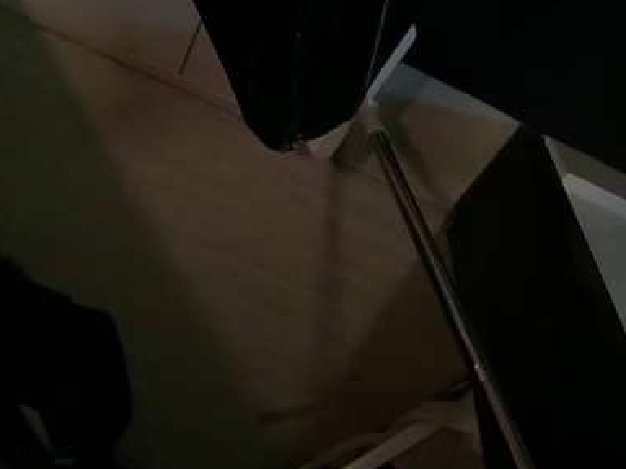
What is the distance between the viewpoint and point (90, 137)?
0.871 meters

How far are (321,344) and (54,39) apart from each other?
2.043 feet

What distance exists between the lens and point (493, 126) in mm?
827

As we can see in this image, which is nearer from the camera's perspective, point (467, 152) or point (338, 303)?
point (467, 152)

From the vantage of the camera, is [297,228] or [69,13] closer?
[69,13]

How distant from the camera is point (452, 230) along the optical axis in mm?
892

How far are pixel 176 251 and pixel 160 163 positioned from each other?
0.157 m

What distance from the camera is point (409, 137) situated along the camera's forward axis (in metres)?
0.844

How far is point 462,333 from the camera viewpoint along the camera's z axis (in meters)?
0.522

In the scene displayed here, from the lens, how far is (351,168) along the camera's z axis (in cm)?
87.5

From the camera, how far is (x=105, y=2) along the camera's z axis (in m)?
0.761

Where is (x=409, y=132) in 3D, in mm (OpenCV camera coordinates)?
(121, -131, 839)

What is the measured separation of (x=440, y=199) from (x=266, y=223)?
0.244 metres

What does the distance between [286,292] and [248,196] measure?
18.4cm

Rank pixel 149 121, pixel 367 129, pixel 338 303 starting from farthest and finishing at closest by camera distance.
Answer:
pixel 338 303, pixel 149 121, pixel 367 129

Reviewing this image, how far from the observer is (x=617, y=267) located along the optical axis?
2.228ft

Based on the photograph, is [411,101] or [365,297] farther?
[365,297]

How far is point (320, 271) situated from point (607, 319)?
0.460 meters

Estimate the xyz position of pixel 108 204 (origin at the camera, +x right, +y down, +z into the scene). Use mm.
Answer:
(-305, -46, 937)

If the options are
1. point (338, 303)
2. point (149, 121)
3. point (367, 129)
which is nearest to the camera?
point (367, 129)

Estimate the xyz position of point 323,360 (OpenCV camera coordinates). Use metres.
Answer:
(0.015, 0.210, 1.105)

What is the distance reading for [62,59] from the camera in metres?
0.808

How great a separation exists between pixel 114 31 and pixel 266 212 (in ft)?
1.055
